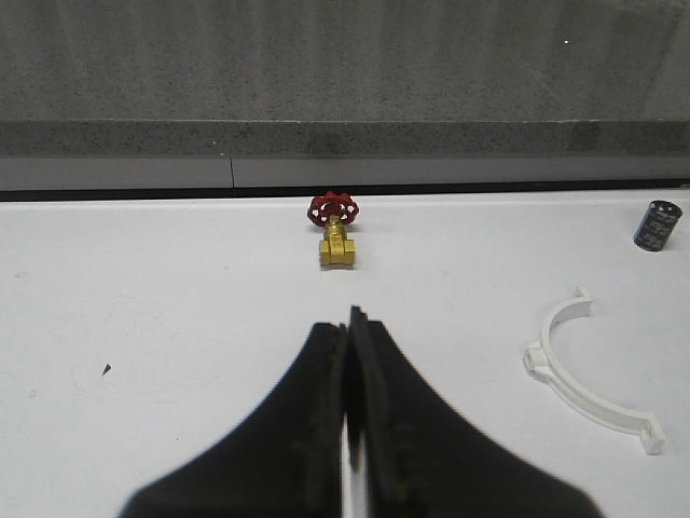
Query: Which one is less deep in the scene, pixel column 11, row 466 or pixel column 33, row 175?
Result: pixel column 11, row 466
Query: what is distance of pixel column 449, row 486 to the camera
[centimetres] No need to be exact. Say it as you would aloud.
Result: six centimetres
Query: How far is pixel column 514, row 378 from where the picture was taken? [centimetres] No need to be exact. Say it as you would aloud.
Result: forty-two centimetres
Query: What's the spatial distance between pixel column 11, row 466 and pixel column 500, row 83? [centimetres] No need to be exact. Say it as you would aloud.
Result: fifty-nine centimetres
